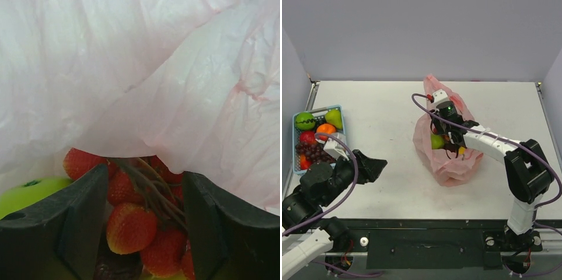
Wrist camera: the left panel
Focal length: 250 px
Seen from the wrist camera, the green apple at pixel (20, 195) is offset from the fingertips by 89 mm left.
